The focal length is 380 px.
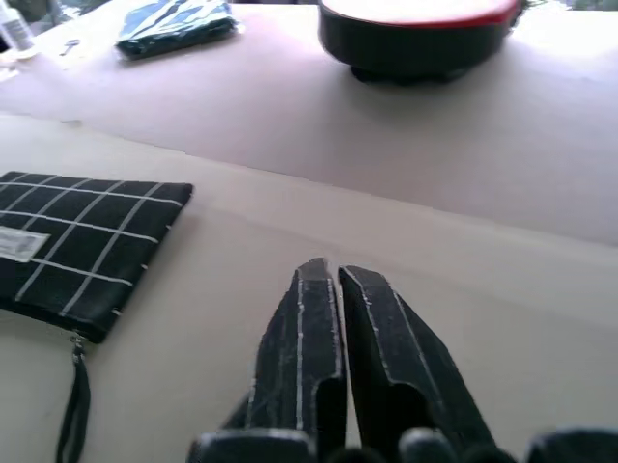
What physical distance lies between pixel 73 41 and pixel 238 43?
306 millimetres

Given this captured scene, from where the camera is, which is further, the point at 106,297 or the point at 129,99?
the point at 129,99

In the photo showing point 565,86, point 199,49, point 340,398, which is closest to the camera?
point 340,398

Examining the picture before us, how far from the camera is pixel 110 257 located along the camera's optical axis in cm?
22.9

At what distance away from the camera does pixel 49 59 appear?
56.3 cm

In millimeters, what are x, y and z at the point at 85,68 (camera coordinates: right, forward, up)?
(-298, 513, 221)

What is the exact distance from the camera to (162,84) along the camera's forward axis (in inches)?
17.52

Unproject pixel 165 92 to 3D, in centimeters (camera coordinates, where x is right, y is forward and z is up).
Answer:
(-15.8, 43.2, 15.9)

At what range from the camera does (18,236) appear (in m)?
0.248

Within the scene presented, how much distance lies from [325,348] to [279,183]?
23.1 centimetres

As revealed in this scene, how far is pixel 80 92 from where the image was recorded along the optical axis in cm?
46.7

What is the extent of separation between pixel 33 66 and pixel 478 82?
1.996 feet

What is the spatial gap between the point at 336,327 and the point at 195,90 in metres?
0.420

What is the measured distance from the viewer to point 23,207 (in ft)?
0.884

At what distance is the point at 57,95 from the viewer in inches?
18.49

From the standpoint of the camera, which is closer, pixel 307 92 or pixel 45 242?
pixel 45 242

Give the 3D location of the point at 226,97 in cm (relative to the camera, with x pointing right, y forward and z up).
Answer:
(-8.3, 40.4, 14.2)

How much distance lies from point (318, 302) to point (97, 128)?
0.412 meters

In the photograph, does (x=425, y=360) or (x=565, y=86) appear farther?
(x=565, y=86)

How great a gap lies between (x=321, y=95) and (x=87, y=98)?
286mm

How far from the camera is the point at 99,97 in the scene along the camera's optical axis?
0.446m

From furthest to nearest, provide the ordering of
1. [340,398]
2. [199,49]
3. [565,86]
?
[199,49]
[565,86]
[340,398]

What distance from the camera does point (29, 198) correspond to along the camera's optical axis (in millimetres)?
280
